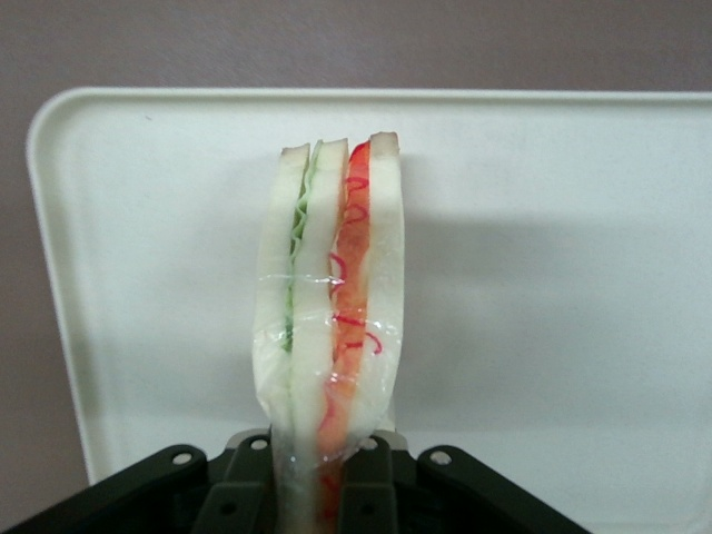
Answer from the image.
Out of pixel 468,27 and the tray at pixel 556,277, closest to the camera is pixel 468,27.
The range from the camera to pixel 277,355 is 11.7 centimeters.
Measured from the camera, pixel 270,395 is 11.4 centimeters away.
